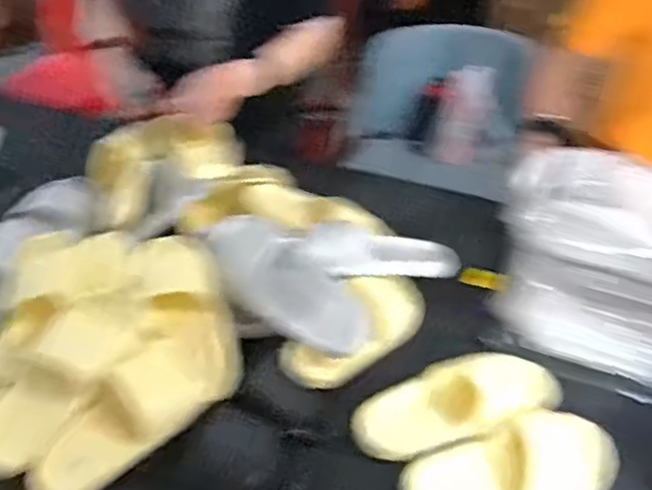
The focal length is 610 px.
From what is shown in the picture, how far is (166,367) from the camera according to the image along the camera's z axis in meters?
0.79

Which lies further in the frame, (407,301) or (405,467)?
(407,301)

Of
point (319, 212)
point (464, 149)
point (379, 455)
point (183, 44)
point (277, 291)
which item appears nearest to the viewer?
point (379, 455)

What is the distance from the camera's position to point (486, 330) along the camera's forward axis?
923 mm

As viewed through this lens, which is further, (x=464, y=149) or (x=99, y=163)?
(x=464, y=149)

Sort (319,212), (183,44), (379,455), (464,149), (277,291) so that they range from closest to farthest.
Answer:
(379,455) → (277,291) → (319,212) → (183,44) → (464,149)

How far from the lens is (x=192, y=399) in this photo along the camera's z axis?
784 millimetres

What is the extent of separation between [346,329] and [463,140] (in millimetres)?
1000

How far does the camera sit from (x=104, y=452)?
2.438 feet

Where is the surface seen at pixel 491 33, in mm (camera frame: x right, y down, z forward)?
(451, -574, 1654)

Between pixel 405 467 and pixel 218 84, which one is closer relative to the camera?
pixel 405 467

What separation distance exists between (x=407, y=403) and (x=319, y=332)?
15.4 cm

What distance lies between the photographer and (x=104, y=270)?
2.825ft

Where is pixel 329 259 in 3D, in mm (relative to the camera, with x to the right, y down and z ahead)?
(6, 21, 845)

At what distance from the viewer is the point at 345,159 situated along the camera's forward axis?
1.85 m

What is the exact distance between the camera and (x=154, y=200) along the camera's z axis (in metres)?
1.01

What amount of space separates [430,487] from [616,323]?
0.36 metres

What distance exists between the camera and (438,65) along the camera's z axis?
1.74 meters

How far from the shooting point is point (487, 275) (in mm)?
971

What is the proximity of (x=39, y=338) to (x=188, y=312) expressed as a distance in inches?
7.50

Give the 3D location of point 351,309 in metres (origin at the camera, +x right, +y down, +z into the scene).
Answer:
(0.035, 0.090, 0.849)

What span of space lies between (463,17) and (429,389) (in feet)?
6.28

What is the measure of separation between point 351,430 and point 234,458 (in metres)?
0.15
